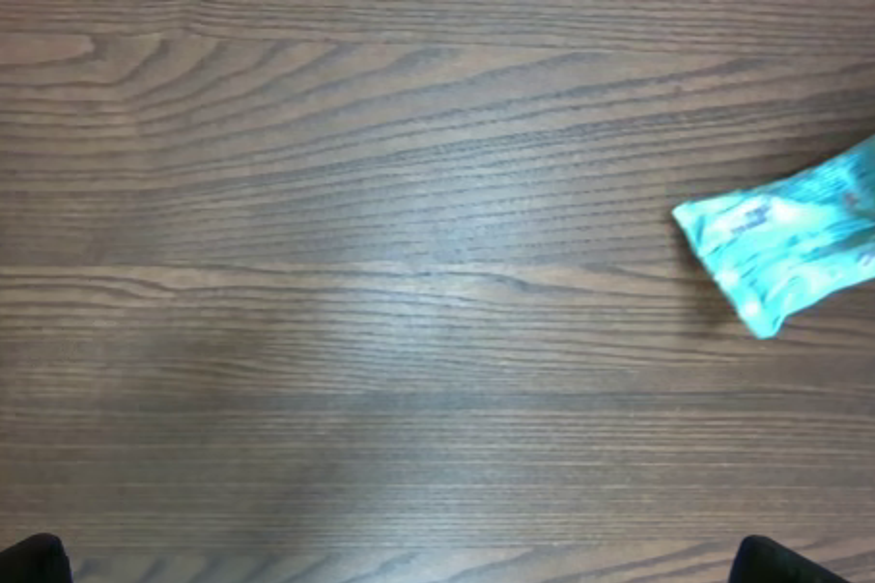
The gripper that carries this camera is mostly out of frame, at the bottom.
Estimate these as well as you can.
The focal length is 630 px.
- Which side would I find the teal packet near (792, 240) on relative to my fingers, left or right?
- Right
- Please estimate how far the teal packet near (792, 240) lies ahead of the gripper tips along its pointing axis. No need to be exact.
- About 0.25 m
